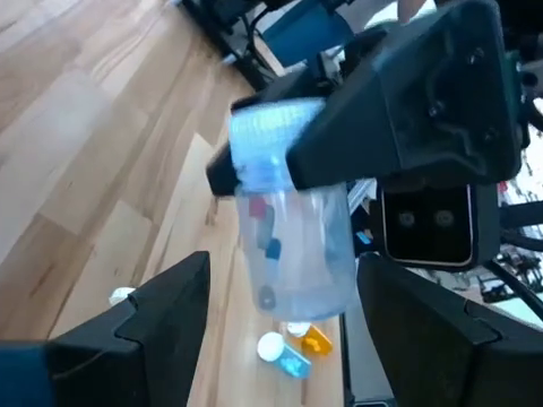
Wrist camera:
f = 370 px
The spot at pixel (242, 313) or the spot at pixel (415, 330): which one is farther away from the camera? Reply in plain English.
The spot at pixel (242, 313) is more distant.
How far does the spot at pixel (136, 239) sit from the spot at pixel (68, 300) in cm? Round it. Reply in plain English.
Just about 7 cm.
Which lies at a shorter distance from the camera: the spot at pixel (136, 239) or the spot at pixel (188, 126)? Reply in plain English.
Pretty sure it's the spot at pixel (136, 239).
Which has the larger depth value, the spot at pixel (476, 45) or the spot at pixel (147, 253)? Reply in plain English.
The spot at pixel (147, 253) is farther.
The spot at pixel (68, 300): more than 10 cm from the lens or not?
yes
